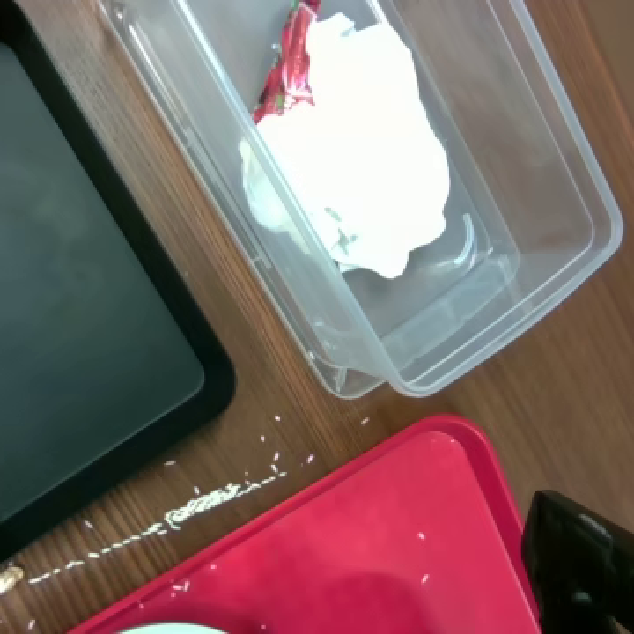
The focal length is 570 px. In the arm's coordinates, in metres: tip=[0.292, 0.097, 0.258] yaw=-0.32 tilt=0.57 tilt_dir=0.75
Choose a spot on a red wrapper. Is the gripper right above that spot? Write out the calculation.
Red wrapper: at (287, 90)
Where the gripper would land: (117, 388)
Offset right in the image ≈ 0.097 m
Offset up in the image ≈ 0.189 m
Image right, in the arm's axes = (cos(yaw), sin(yaw)) = (cos(-0.32), sin(-0.32)) = (0.949, -0.315)
Image up, in the arm's axes = (-sin(yaw), cos(yaw)) = (0.315, 0.949)
Move = offset right * image right + offset up * image up = 0.097 * (0.949, -0.315) + 0.189 * (0.315, 0.949) = (0.152, 0.149) m
Target = tip + move = (0.292, 0.097) + (0.152, 0.149) = (0.444, 0.246) m
Distance to move = sqrt(0.152^2 + 0.149^2) = 0.213 m
Lined up (within 0.02 m)? 0.213 >= 0.02, so no
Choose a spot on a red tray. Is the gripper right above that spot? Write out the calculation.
Red tray: at (381, 553)
Where the gripper would land: (117, 388)
Offset right in the image ≈ 0.185 m
Offset up in the image ≈ -0.119 m
Image right, in the arm's axes = (cos(yaw), sin(yaw)) = (cos(-0.32), sin(-0.32)) = (0.949, -0.315)
Image up, in the arm's axes = (-sin(yaw), cos(yaw)) = (0.315, 0.949)
Move = offset right * image right + offset up * image up = 0.185 * (0.949, -0.315) + (-0.119) * (0.315, 0.949) = (0.138, -0.171) m
Target = tip + move = (0.292, 0.097) + (0.138, -0.171) = (0.430, -0.074) m
Distance to move = sqrt(0.138^2 + (-0.171)^2) = 0.220 m
Lined up (within 0.02 m)? 0.220 >= 0.02, so no
